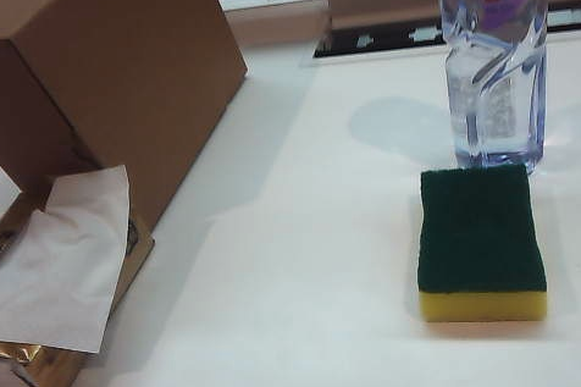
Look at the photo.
Say the gold tissue pack is blown rightward. Does it drift toward the edge or the middle of the image?
The middle.
From the camera, which is not to the right of the other, the gold tissue pack or the yellow sponge?
The gold tissue pack.
